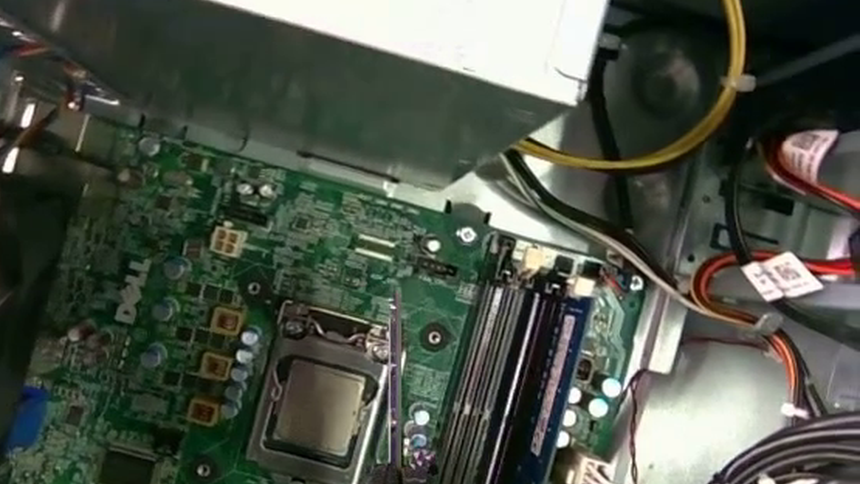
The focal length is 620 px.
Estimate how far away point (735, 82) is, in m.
0.189
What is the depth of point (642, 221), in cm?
26.3
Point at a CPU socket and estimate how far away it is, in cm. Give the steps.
Position in the image: (321, 402)
Opposite edges: (302, 478), (342, 316)
Apparent span = √((342 − 302)² + (478 − 316)²) = 167 px
Physical span ≈ 6.6 cm
Distance = focal length × physical span ÷ apparent span = 620 × 6.6 ÷ 167 = 24.5 cm
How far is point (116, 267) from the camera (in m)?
0.244
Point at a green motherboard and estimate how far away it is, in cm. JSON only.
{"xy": [211, 256], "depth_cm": 24.5}
